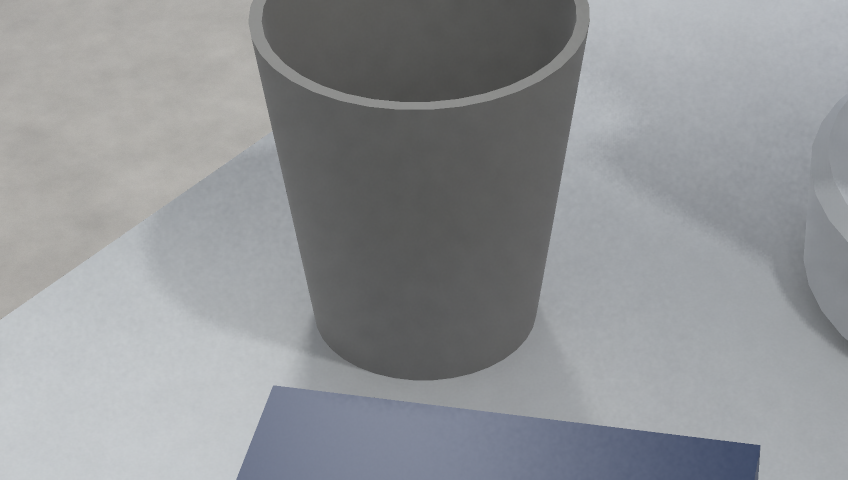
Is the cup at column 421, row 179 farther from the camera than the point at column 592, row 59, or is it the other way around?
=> The point at column 592, row 59.
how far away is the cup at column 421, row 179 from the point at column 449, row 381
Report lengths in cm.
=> Approximately 6.5 cm.
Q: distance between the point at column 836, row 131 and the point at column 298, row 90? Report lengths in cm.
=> Approximately 14.4 cm.
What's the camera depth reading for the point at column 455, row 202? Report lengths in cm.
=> Approximately 64.7 cm.
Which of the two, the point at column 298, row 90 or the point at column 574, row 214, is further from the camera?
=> The point at column 574, row 214.
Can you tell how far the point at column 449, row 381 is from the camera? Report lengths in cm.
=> Approximately 68.6 cm.
